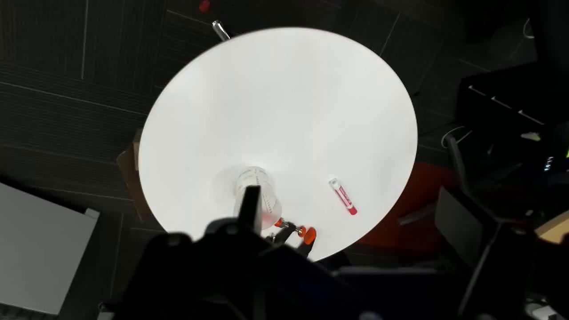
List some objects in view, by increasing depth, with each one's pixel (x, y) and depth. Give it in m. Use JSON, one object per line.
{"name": "red and white marker", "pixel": [334, 183], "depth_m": 0.748}
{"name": "orange knob", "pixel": [310, 235], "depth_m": 0.800}
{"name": "cardboard box", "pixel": [127, 161], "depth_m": 1.161}

